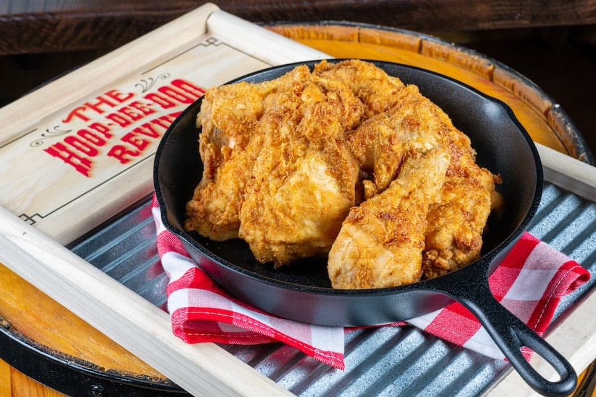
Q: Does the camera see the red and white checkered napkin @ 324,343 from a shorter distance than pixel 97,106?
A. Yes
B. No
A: A
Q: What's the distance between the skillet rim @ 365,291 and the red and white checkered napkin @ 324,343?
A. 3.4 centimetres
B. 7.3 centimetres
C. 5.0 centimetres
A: B
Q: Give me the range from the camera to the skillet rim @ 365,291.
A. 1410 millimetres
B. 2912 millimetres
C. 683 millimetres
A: C
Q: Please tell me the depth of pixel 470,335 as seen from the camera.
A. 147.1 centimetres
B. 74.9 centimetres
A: B
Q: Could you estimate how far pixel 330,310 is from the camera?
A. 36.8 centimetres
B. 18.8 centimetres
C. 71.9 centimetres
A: C
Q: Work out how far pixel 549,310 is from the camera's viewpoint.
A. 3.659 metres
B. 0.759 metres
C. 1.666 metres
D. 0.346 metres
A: B
